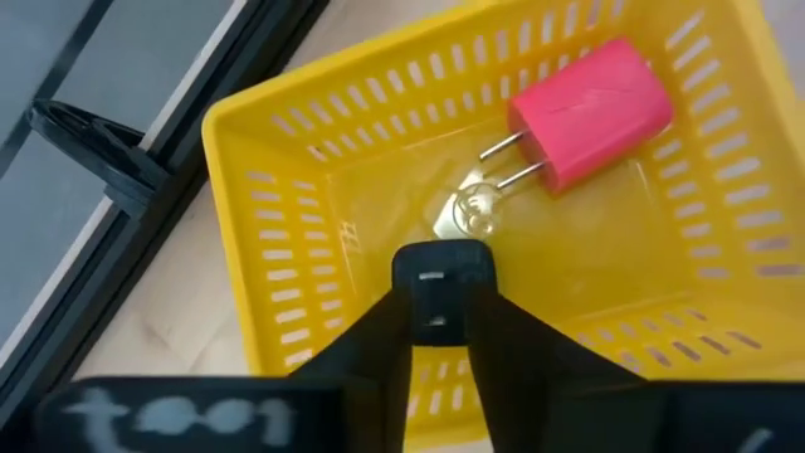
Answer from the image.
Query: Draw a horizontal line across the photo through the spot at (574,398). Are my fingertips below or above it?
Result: above
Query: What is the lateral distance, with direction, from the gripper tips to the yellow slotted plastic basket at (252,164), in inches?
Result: 2.4 in to the left
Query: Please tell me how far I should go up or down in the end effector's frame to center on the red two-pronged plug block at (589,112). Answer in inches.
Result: 1.9 in up
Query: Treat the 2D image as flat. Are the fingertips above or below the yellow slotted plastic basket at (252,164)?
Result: below
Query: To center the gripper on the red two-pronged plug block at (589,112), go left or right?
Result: right
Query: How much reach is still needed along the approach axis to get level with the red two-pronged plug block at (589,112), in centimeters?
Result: 3.0 cm
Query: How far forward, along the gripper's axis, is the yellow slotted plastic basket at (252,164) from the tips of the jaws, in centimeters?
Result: 4.0 cm
